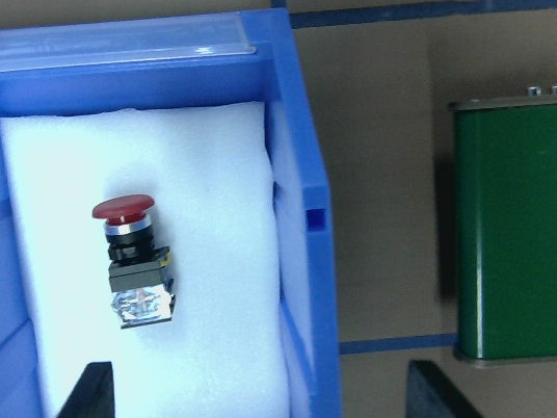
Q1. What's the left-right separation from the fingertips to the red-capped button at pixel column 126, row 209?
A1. Estimate: 7.2 centimetres to the left.

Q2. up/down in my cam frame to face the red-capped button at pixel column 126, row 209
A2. Up.

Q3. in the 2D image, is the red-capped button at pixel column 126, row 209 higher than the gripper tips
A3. Yes.

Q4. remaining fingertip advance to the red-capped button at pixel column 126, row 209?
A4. About 12.4 centimetres.

